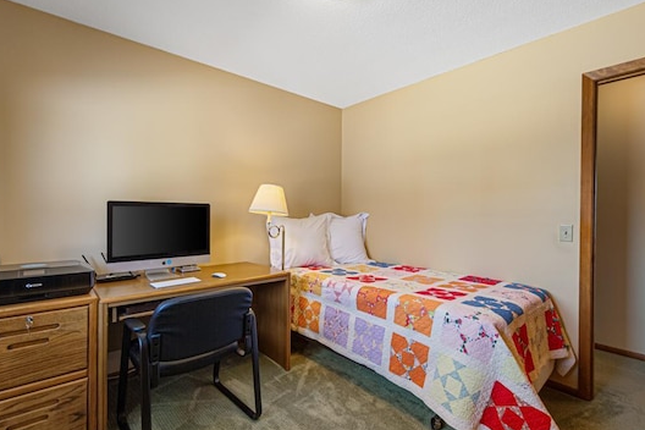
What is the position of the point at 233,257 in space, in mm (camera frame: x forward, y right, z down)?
(2639, -742, 352)

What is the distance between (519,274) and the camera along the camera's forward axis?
7.40ft

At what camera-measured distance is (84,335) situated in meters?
1.40

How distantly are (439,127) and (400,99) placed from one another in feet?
1.69

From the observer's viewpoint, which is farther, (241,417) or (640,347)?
(640,347)

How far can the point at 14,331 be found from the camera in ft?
4.12

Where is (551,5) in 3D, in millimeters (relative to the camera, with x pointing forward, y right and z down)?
(1804, 1276, -1169)

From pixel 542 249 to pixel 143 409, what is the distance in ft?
7.97

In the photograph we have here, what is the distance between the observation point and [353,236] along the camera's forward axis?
3008 mm

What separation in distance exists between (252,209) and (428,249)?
1.53 metres

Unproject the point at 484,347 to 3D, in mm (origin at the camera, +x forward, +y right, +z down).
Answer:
(1460, 734, 603)

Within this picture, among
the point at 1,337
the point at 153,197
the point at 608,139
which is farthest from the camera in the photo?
the point at 608,139

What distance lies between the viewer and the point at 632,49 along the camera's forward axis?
6.01 feet

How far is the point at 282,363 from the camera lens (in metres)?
2.24

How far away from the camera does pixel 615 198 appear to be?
265 cm

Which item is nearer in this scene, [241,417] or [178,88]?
[241,417]

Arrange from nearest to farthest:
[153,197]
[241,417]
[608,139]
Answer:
[241,417]
[153,197]
[608,139]

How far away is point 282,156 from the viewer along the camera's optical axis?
9.80 feet

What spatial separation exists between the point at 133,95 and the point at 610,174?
3713 mm

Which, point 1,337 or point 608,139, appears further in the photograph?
point 608,139

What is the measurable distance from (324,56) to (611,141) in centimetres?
243

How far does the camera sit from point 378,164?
10.4 feet

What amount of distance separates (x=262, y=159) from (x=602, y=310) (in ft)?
10.3
